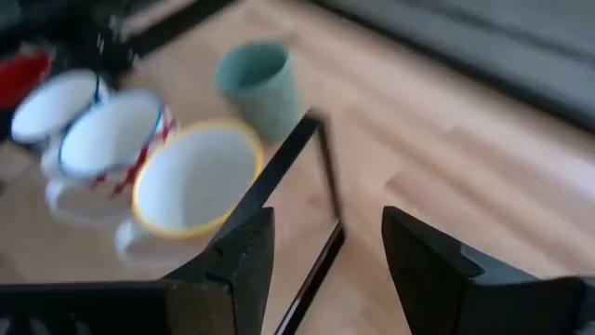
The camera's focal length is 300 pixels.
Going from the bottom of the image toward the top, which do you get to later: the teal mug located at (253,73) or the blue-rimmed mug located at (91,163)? the teal mug
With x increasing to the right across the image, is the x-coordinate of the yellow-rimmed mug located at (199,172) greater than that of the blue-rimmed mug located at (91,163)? yes
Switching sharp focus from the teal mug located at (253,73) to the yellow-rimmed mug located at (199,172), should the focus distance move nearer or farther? nearer
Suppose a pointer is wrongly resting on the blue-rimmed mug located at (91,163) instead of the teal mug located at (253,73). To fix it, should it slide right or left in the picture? right
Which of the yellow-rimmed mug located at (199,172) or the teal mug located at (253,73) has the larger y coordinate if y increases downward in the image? the yellow-rimmed mug
